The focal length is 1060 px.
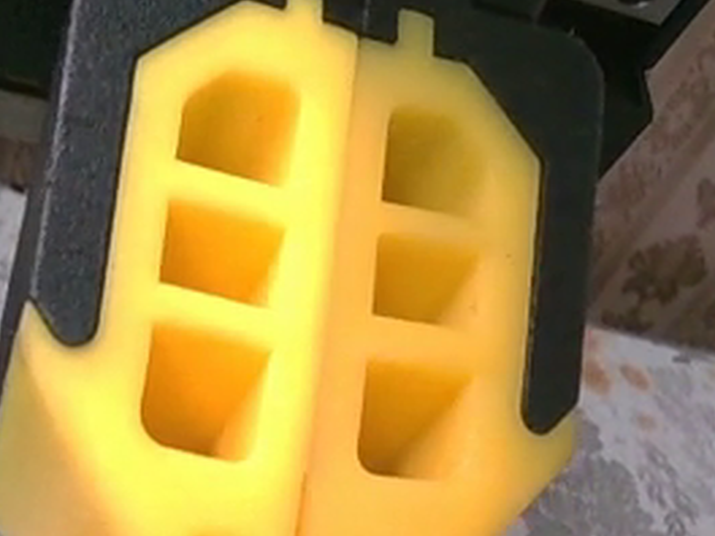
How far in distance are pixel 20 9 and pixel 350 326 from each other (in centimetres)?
6.0

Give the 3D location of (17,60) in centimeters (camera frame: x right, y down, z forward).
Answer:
(-4.2, -2.6, 13.0)

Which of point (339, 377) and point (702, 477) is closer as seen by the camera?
point (339, 377)

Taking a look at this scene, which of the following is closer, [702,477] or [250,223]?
[250,223]

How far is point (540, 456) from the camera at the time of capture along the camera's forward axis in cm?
9.7

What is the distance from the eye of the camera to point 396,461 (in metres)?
0.102

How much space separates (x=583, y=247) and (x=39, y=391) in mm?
53

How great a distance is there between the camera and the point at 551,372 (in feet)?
0.326

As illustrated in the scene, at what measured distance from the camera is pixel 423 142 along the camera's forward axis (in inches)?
4.12

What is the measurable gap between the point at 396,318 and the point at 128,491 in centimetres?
3.3

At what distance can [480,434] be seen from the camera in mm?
95

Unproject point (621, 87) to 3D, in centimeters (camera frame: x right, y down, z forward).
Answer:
(3.5, -2.4, 15.0)

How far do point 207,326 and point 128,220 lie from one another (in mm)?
11

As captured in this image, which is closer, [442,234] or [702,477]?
[442,234]

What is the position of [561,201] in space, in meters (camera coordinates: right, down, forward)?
(0.019, -0.006, 0.105)

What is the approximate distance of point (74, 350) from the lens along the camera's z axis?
0.273ft

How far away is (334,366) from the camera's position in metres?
0.092

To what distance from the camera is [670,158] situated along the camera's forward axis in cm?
81.2

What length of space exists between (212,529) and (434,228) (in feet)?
0.112

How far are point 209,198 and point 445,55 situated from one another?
0.029 metres

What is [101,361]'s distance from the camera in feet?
0.275
